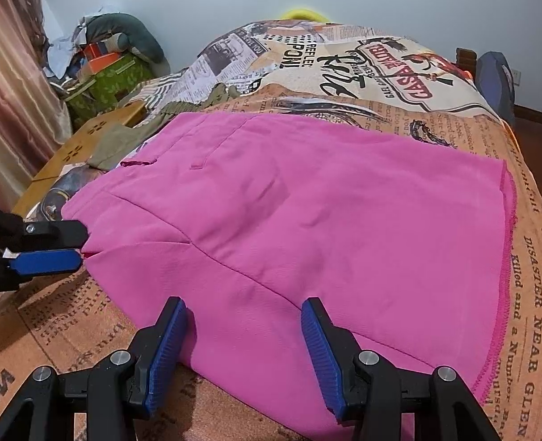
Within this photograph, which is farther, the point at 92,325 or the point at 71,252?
the point at 71,252

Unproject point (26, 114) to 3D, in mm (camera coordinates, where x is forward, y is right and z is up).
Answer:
(1075, -1447, 690)

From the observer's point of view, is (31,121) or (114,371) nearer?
(114,371)

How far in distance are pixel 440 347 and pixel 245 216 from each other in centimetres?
11.9

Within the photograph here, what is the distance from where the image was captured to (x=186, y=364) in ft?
0.312

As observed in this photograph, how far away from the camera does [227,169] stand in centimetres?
17.7

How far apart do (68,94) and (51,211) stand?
1.459 metres

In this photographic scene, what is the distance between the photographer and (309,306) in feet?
0.336

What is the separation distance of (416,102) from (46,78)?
6.511 ft

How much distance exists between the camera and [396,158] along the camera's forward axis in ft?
0.573

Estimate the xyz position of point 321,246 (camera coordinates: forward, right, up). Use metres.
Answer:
(0.134, 0.025, -0.013)

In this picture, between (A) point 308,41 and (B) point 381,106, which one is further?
(A) point 308,41

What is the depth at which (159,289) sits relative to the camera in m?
0.122

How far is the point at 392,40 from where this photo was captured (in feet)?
1.515

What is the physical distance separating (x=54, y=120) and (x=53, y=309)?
180.1 centimetres

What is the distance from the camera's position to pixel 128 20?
1.151m

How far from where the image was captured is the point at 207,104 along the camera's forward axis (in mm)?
493
